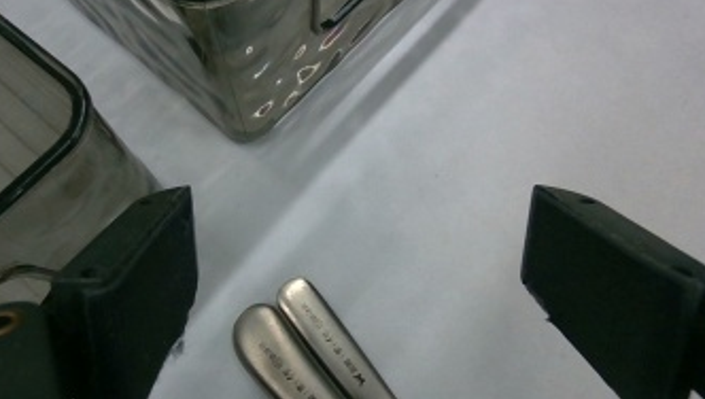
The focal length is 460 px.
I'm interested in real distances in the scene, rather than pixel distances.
The segment joining point (x=449, y=330) and point (x=83, y=160) has a length of five inches.
Between point (x=60, y=100) and point (x=194, y=9), the one closer to the camera is point (x=194, y=9).
Checking point (x=449, y=330) against point (x=546, y=7), the farther from the camera turns out to be point (x=546, y=7).
The 3D distance between point (x=194, y=9) and point (x=553, y=166) comes to five inches.
The Euclidean distance from point (x=60, y=100) to point (x=546, y=7) measures eight inches.
The depth at point (x=164, y=100) is six inches.
The image puts point (x=83, y=160) at a depth of three inches.
